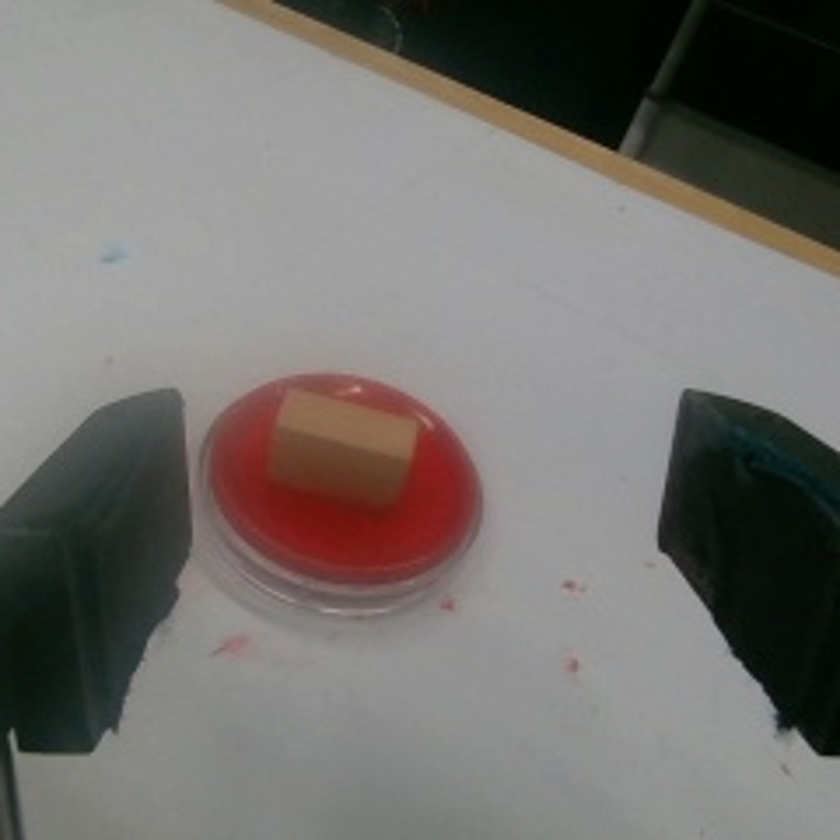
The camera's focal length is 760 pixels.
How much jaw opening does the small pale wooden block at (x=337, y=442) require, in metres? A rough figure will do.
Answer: approx. 0.03 metres
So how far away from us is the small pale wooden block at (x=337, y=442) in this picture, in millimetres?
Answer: approx. 187 millimetres
